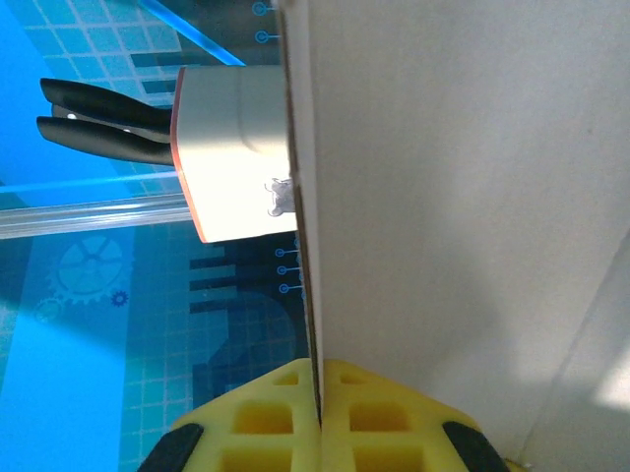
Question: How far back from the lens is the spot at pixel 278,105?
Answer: 30.8 cm.

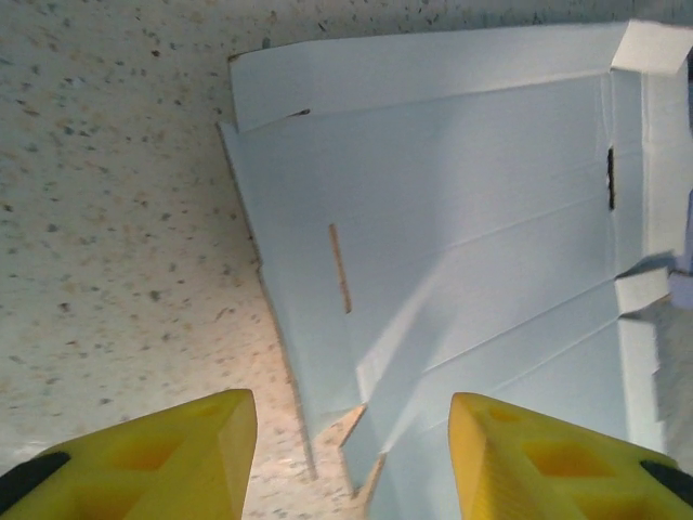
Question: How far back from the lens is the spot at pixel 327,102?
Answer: 17.7 cm.

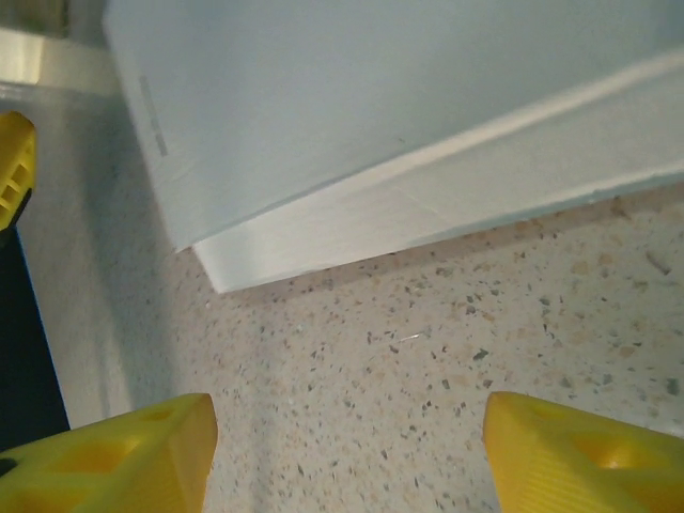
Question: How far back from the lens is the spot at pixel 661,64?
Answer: 9.1 cm.

